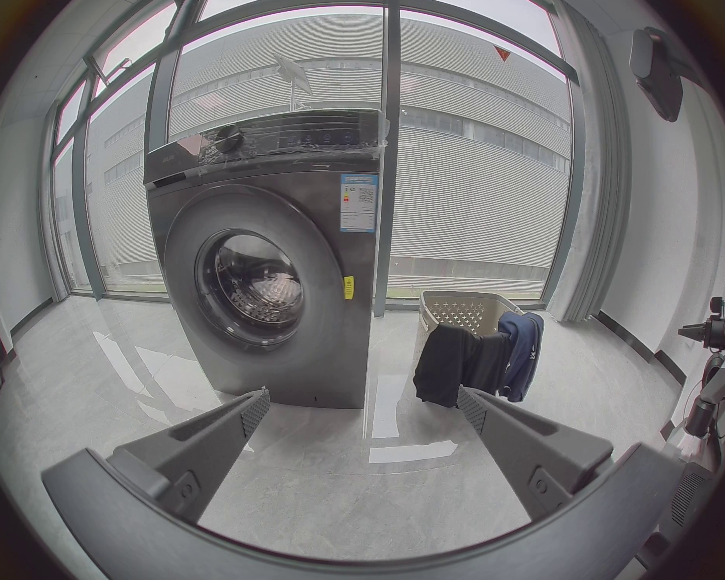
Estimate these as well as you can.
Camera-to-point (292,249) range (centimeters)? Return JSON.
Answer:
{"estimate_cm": 37.2}
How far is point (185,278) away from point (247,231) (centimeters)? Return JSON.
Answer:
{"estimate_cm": 23.0}
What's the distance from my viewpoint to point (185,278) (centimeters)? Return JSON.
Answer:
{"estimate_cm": 39.9}
